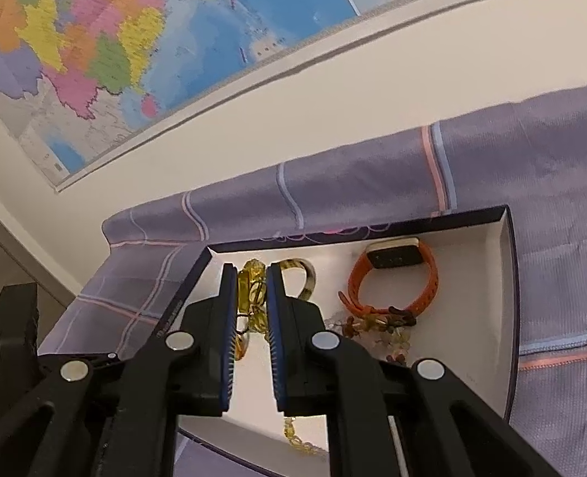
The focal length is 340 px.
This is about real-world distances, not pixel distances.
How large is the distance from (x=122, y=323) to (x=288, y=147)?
1.003ft

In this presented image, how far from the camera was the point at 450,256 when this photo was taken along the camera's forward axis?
234 millimetres

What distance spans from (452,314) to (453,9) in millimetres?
222

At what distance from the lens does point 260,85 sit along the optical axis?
314 mm

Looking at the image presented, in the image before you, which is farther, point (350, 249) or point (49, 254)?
point (49, 254)

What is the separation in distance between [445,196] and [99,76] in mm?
439

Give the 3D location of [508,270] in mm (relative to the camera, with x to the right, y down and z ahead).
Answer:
(144, 26, 197)

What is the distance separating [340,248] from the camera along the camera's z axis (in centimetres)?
28.6

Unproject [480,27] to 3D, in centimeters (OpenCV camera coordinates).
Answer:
(15.4, -15.5, 20.3)

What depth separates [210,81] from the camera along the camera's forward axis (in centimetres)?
32.5

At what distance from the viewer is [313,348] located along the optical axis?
79 mm

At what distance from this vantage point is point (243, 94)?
1.089ft

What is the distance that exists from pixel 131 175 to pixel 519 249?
1.772 feet

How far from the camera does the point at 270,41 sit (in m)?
0.270

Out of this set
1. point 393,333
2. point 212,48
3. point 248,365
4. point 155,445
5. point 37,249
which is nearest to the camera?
point 155,445

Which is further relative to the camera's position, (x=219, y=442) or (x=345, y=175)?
(x=345, y=175)

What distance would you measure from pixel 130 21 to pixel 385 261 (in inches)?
13.67

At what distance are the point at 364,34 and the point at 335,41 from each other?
2.7 centimetres

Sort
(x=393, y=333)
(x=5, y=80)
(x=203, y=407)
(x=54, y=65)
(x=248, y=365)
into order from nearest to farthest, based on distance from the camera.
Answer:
(x=203, y=407)
(x=393, y=333)
(x=248, y=365)
(x=54, y=65)
(x=5, y=80)

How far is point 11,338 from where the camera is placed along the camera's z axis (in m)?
0.133

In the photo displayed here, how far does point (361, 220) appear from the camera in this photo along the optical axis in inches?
13.88

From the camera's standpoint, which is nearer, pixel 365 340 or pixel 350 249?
pixel 365 340

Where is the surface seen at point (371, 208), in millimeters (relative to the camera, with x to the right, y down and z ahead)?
(80, -29, 343)
